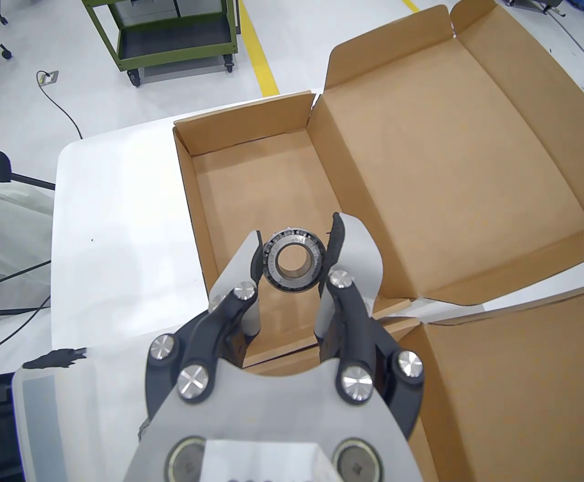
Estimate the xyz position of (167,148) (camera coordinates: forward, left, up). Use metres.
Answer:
(0.363, 0.200, 0.144)

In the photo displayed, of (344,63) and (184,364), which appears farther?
(344,63)

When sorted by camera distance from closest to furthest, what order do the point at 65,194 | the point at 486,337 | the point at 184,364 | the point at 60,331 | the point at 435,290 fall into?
the point at 184,364 → the point at 486,337 → the point at 435,290 → the point at 60,331 → the point at 65,194

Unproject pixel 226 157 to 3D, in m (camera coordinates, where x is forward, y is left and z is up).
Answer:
(0.353, 0.095, 0.124)

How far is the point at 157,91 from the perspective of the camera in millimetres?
1180

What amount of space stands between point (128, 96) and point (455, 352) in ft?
5.50

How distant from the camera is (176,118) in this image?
37.7 centimetres

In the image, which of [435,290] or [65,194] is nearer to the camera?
[435,290]

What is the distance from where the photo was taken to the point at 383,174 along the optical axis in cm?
26.6

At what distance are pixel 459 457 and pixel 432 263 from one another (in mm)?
196

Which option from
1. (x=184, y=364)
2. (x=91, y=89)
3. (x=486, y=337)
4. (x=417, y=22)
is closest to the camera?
(x=184, y=364)

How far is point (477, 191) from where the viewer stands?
23.2 cm

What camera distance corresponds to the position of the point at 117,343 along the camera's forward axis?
0.27 m

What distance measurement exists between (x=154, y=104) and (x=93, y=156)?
41.42 inches

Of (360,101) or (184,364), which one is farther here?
(360,101)

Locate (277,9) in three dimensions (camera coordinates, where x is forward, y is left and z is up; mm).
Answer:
(1416, 49, 1560)

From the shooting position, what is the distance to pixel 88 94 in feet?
3.83

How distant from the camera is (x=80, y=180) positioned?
13.55 inches

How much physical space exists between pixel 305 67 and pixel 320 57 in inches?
5.33

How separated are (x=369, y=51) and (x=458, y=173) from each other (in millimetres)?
199

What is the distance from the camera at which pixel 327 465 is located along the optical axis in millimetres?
42

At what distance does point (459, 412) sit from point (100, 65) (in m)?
2.08

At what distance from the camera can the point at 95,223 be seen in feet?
1.06
